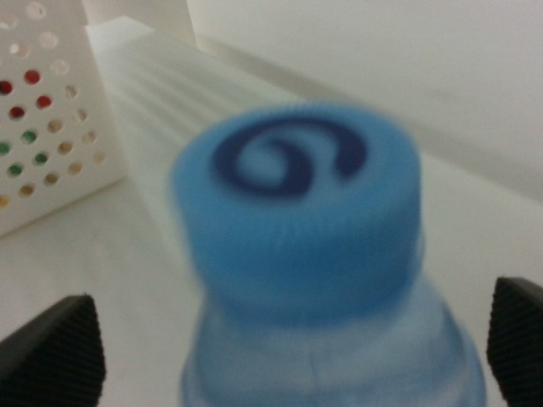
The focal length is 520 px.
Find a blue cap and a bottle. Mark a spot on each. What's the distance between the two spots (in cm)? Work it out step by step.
Blue cap: pixel (296, 176), depth: about 32.1 cm
Bottle: pixel (330, 331), depth: about 24.3 cm
Gap in the image plane: about 7.6 cm
Depth gap = 32.1 - 24.3 = 7.8 cm
Total distance = sqrt(gap in the image plane^2 + depth gap^2) = sqrt(7.6^2 + 7.8^2) = 10.9 cm
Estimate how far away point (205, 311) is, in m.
0.254
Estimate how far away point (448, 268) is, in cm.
24.5
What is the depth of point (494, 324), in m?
0.116
